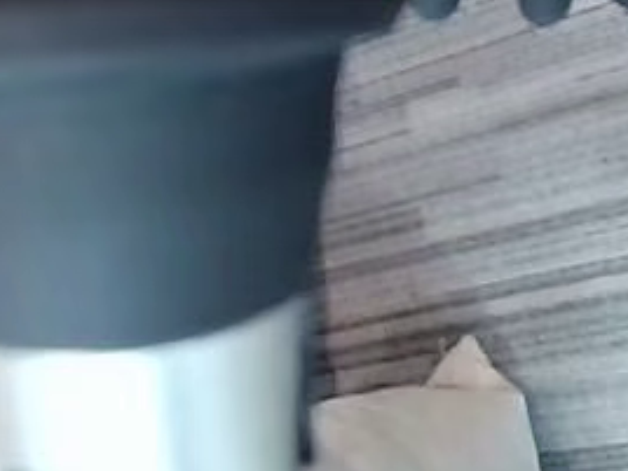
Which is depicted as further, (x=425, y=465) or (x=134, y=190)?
(x=425, y=465)

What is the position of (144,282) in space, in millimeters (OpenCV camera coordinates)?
(-17, 4, 76)

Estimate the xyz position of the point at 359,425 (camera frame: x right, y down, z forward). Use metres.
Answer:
(0.035, 0.138, 0.530)

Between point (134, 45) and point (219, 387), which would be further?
point (219, 387)

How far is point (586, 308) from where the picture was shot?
50.4 centimetres

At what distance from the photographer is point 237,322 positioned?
0.272 feet

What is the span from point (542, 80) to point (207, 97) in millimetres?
523

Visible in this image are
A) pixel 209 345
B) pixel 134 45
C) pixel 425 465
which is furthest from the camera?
pixel 425 465

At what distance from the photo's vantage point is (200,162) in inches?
2.66

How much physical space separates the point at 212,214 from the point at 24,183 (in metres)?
0.02

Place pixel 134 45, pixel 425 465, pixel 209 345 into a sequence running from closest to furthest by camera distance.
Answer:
pixel 134 45 → pixel 209 345 → pixel 425 465

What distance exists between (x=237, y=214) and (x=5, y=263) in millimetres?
23

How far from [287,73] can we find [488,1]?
0.56 metres

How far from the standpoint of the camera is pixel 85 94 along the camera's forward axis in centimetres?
6.0

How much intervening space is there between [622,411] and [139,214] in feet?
1.62

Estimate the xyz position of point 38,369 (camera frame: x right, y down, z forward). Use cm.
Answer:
(-2.9, 1.4, 8.5)

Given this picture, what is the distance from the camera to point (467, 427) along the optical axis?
52.5 centimetres

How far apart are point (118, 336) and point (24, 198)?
0.059ft

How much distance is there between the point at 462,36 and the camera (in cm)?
57.8

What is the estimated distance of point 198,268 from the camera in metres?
0.08

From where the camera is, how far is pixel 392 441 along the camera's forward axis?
1.702ft

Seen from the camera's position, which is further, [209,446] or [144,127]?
[209,446]

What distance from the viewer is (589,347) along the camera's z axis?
19.69 inches
